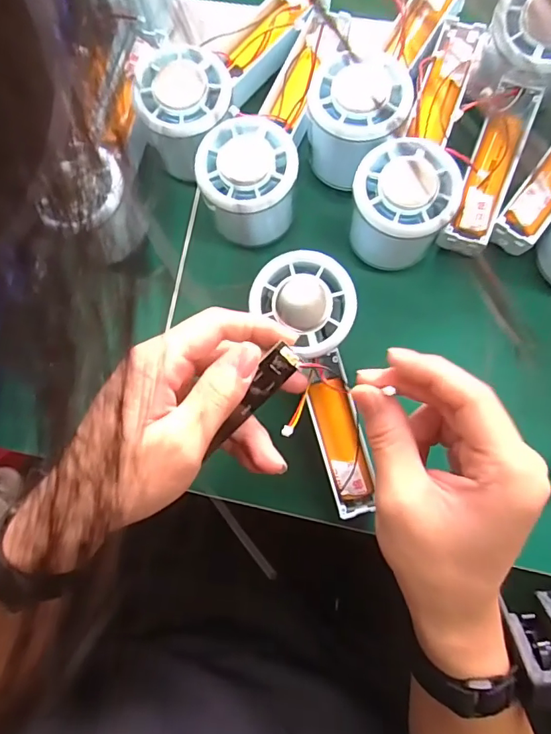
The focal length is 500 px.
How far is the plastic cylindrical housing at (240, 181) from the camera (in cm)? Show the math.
Edge pixels: (246, 114), (246, 247)
Real size ≈ 8.3 cm
Apparent size = 247 - 114 = 133 px
Distance from the camera = focal length × real size / apparent size = 500 × 8.3 / 133 = 31.2 cm
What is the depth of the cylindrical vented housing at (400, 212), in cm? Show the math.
Edge pixels: (405, 137), (405, 269)
Real size ≈ 7.9 cm
Apparent size = 269 - 137 = 132 px
Distance from the camera = focal length × real size / apparent size = 500 × 7.9 / 132 = 29.9 cm
